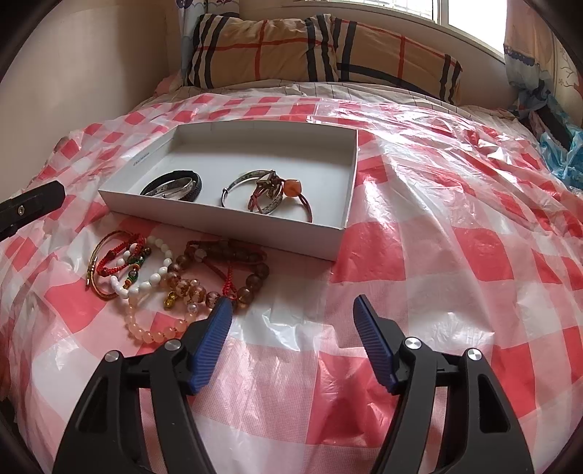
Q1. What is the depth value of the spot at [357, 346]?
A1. ~11.9 centimeters

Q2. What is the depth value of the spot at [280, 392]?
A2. ~9.4 centimeters

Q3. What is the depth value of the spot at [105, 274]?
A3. ~14.4 centimeters

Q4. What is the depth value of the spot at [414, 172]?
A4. ~20.9 centimeters

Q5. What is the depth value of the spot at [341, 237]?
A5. ~14.9 centimeters

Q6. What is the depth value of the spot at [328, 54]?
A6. ~63.3 centimeters

